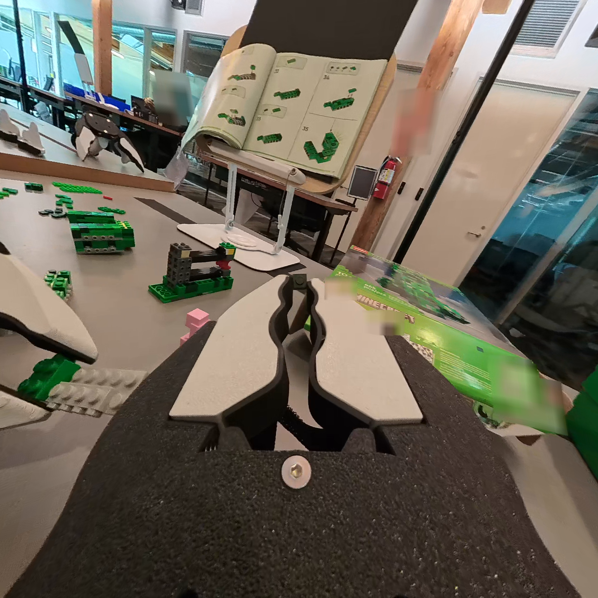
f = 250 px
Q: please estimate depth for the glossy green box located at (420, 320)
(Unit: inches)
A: Roughly 10.2 in.
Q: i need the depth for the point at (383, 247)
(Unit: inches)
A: Roughly 143.6 in.
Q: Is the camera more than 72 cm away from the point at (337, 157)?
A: no
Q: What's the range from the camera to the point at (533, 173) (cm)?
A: Depth: 272.6 cm.
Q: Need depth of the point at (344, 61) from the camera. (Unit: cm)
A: Approximately 38.9 cm.
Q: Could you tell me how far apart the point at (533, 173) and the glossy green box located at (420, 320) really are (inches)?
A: That's roughly 146.5 in.
